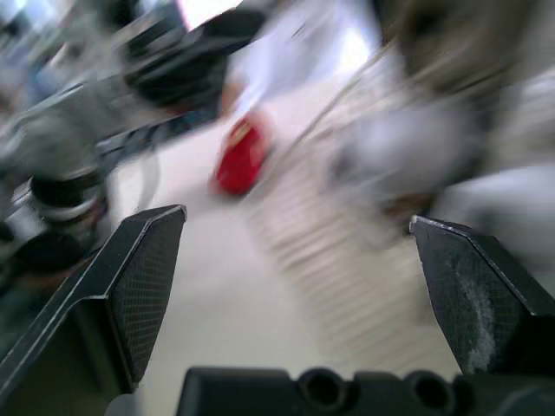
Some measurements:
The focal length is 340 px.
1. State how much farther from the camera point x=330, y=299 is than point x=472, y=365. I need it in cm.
27.5 centimeters
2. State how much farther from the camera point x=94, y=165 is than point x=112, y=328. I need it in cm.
25.9 centimeters
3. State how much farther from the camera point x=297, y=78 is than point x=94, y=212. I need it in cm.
54.1 centimeters
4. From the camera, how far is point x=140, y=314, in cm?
7.0 centimeters
